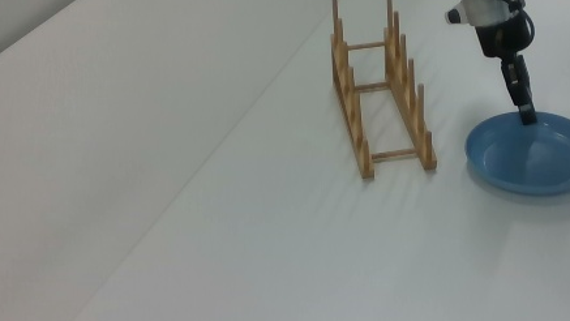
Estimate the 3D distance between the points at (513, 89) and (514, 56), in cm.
5.0
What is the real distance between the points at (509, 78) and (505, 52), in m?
0.04
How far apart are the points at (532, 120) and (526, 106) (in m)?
0.03
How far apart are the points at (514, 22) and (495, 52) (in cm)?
5.3
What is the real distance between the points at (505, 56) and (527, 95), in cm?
6.9
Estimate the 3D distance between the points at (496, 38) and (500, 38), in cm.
0.6
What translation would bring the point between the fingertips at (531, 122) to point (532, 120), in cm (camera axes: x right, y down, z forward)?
-0.3, -0.1, -1.8
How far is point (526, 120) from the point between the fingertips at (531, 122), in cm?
2.1
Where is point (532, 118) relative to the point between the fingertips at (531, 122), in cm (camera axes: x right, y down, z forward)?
-0.3, -0.5, -2.1
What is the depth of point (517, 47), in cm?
119.7
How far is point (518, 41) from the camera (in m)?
1.19
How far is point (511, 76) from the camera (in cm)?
120.1
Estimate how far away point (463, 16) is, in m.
1.22
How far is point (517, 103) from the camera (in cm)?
122.9
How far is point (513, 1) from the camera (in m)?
1.17
